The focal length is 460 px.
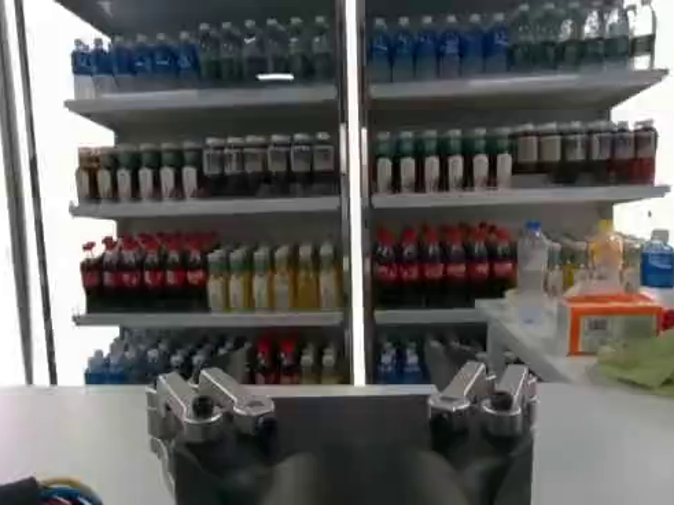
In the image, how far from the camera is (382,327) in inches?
63.40

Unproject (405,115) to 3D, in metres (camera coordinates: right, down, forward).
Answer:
(0.237, -0.473, 1.594)

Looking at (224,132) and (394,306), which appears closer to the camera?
(394,306)

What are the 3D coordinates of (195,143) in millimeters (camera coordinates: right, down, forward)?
(-465, -357, 1485)

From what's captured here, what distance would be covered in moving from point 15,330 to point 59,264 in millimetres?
427

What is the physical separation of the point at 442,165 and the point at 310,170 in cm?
41.3

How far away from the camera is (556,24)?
1.407m

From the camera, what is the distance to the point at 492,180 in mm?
1431

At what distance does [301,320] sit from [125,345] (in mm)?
710

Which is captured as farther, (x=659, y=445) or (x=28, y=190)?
(x=28, y=190)

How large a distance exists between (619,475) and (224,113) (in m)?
1.484

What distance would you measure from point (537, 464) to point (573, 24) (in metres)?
1.406

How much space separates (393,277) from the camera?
1.409 metres

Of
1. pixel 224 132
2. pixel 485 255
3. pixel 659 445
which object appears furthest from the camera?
pixel 224 132

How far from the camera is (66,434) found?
1.796ft

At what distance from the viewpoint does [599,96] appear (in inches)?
58.77

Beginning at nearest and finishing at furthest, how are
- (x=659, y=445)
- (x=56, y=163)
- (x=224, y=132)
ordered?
(x=659, y=445), (x=224, y=132), (x=56, y=163)

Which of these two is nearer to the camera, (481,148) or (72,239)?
(481,148)

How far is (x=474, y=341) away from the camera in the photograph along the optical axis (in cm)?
152.4

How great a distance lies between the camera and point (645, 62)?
1.401 meters

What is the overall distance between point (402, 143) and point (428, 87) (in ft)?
0.583

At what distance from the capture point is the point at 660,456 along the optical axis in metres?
0.486

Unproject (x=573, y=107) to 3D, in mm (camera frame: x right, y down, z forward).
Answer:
(830, -509, 1619)
